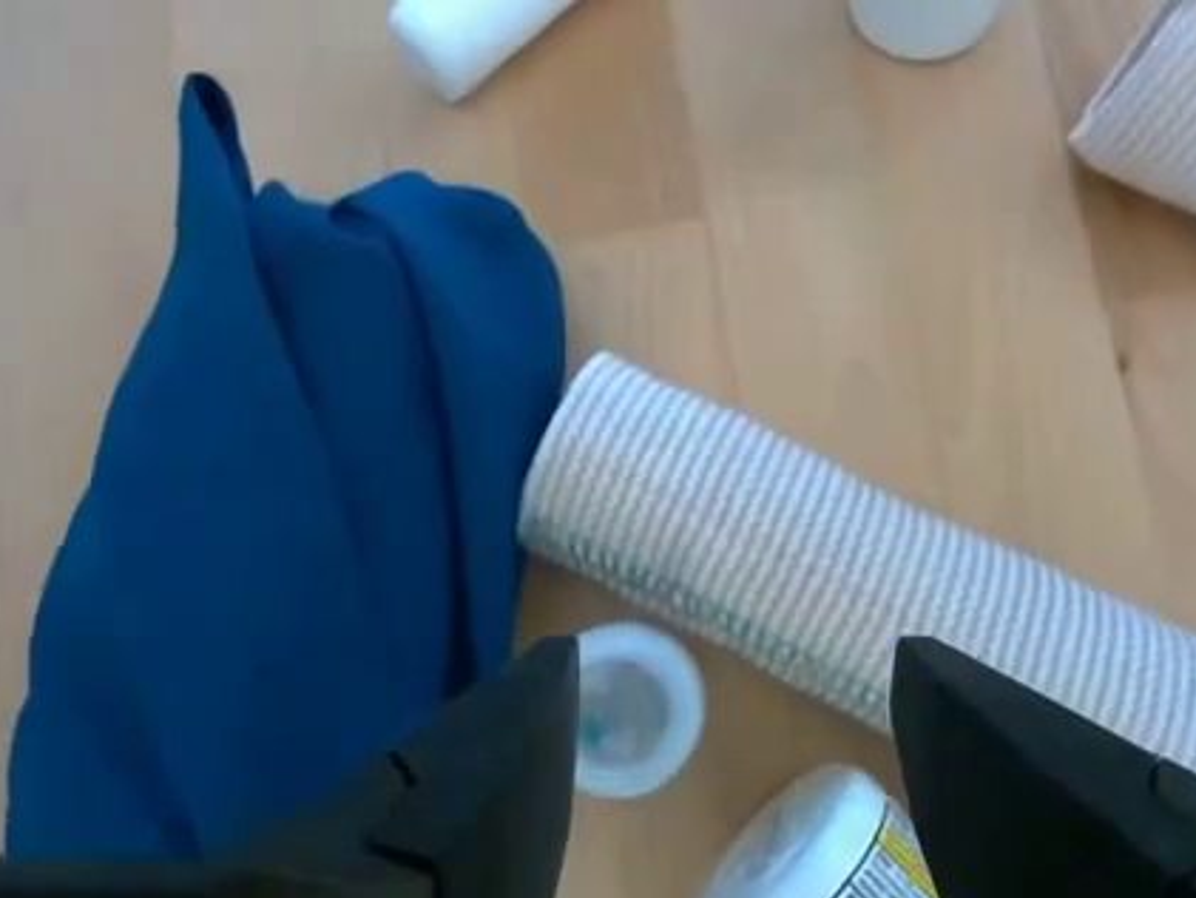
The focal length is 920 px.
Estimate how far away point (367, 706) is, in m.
0.165
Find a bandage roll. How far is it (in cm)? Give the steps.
Position in the image: (705, 515)
Edge pixels: (857, 718), (950, 523)
Size in pixels = √((950 − 857)² + (718 − 523)²) = 216 px
Physical size ≈ 4.4 cm
Distance from the camera = focal length × physical size / size in pixels = 920 × 4.4 / 216 = 18.7 cm
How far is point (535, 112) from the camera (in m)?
0.250
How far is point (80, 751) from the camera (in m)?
0.156
